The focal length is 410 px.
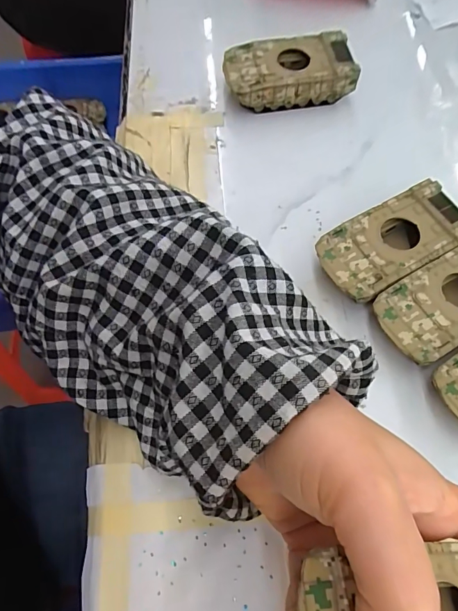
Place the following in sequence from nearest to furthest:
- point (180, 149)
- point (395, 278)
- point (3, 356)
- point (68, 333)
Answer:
1. point (68, 333)
2. point (395, 278)
3. point (180, 149)
4. point (3, 356)

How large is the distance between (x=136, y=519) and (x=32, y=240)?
149mm

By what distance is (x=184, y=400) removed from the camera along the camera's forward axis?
5.49 inches

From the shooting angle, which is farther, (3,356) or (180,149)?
(3,356)

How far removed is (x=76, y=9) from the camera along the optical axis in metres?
0.95

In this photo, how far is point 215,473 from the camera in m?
0.13

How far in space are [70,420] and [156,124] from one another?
28.2cm

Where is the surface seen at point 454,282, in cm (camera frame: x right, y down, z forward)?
(14.1, -0.8, 25.7)

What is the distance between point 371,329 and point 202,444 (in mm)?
161

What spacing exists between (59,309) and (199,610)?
0.16 metres

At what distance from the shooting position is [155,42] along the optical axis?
81.8 cm

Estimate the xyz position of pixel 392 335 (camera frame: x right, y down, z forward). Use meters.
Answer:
(0.094, 0.022, 0.232)

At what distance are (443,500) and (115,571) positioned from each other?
15.9 centimetres

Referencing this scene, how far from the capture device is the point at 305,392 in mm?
123

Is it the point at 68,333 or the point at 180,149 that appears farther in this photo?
the point at 180,149

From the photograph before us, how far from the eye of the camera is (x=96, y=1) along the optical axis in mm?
903

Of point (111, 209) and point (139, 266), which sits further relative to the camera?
point (111, 209)

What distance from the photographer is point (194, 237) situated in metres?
0.17

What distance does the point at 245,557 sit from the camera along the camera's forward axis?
187 mm

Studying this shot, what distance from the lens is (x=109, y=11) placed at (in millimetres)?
918

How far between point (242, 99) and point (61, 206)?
188 millimetres

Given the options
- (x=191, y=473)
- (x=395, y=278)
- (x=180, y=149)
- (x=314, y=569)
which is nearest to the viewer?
(x=314, y=569)

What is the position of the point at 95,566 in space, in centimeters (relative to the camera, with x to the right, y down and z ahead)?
(-6.9, 13.7, 18.7)
